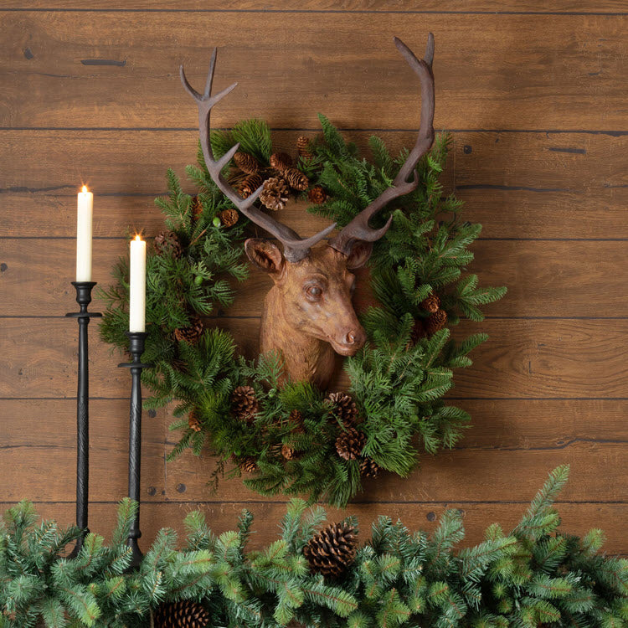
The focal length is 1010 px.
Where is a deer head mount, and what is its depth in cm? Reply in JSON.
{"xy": [321, 269], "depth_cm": 163.6}
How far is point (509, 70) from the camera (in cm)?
177.7
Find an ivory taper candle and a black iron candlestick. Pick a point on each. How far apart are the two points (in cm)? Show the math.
Ivory taper candle: pixel (137, 285), depth ≈ 157.3 cm
Black iron candlestick: pixel (83, 407), depth ≈ 161.4 cm
Gap across the image ≈ 21.5 cm
Depth gap = 161.4 − 157.3 = 4.1 cm
Straight-line distance = √(gap across the image² + depth gap²) = √(21.5² + 4.1²) = 21.9 cm
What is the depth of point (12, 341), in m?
1.73
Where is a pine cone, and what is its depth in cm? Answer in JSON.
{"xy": [332, 549], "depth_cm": 142.8}
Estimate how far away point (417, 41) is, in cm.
176.3
